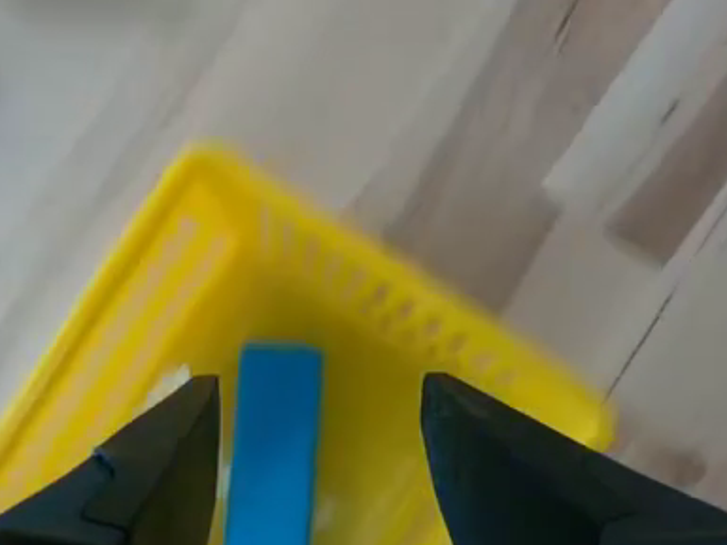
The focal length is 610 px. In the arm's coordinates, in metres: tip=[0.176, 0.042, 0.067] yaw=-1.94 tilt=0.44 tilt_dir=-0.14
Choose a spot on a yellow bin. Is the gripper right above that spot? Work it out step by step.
Yellow bin: pixel (136, 332)
Going straight down, the gripper lands at: (334, 381)
Offset right in the picture ≈ -0.055 m
Offset up in the picture ≈ 0.014 m
Picture right, in the arm's axes = (cos(yaw), sin(yaw)) = (cos(-1.94), sin(-1.94)) = (-0.361, -0.933)
Picture up, in the arm's axes = (-sin(yaw), cos(yaw)) = (0.933, -0.361)
Move = offset right × picture right + offset up × picture up = -0.055 × (-0.361, -0.933) + 0.014 × (0.933, -0.361) = (0.033, 0.046) m
Goal = tip + move = (0.176, 0.042) + (0.033, 0.046) = (0.209, 0.088) m
Length of the move = √(0.033² + 0.046²) = 0.057 m
Lined up (within 0.02 m)? 0.057 ≥ 0.02, so no
